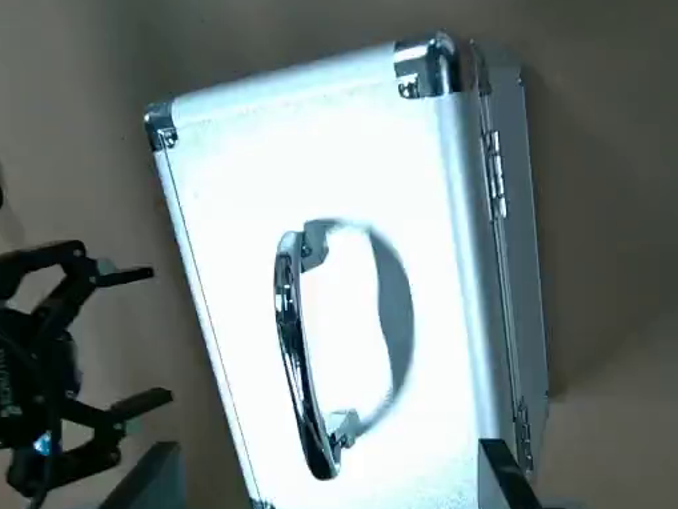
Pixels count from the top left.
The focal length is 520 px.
The picture puts pixel (199, 247) at a depth of 26.3 cm.
In terms of distance to the camera, between pixel (327, 93) and pixel (556, 55) the larger belongs to pixel (556, 55).
Looking through the camera, pixel (594, 183) is about 31.2 cm away.
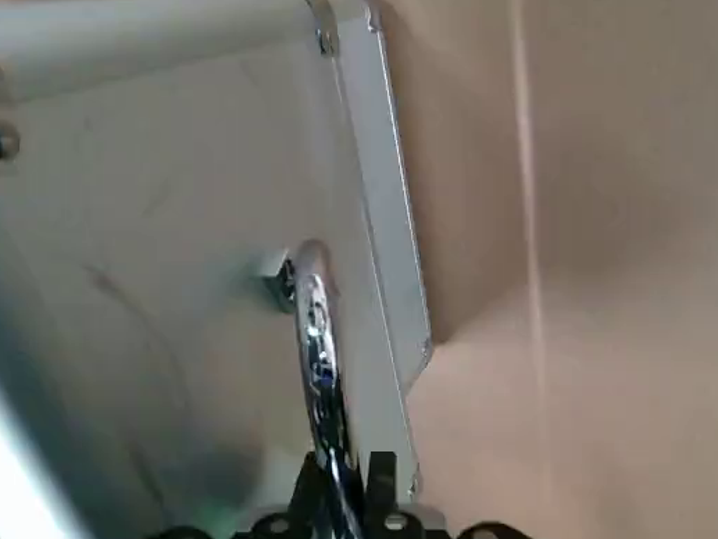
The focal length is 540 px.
The picture puts pixel (11, 496) at a depth of 12.1 cm.
In terms of distance to the camera, between pixel (528, 423) and pixel (540, 29) the larger belongs to pixel (528, 423).
Looking through the camera, pixel (328, 417) is about 13.6 cm away.
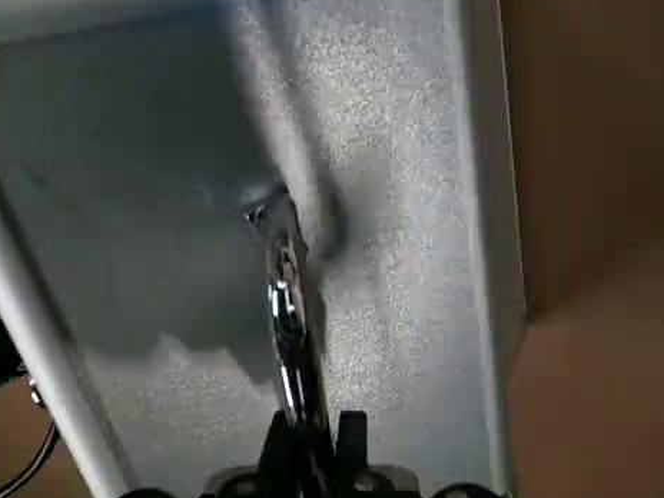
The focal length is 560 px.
The picture puts pixel (570, 427) at a depth of 40.1 cm.
In terms of distance to the camera, between pixel (266, 120) and pixel (563, 467) the larger belongs to pixel (563, 467).
Looking through the camera, pixel (66, 163) is about 17.1 cm away.
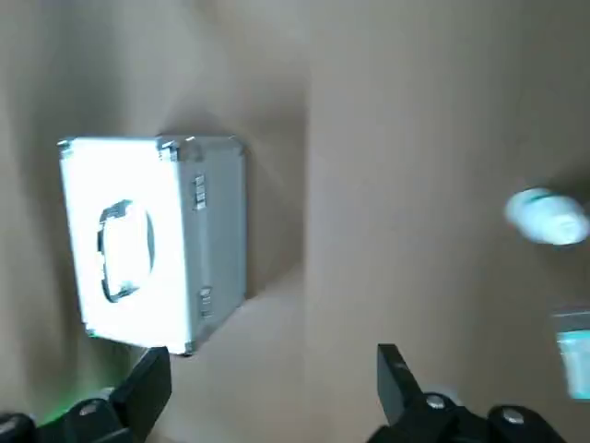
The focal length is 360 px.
The picture puts pixel (414, 271) at a depth of 46.2 cm.
In terms of distance to the camera, between pixel (42, 260) and pixel (478, 289) the larger belongs to pixel (42, 260).
Looking through the camera, pixel (52, 15) is about 54.9 cm away.
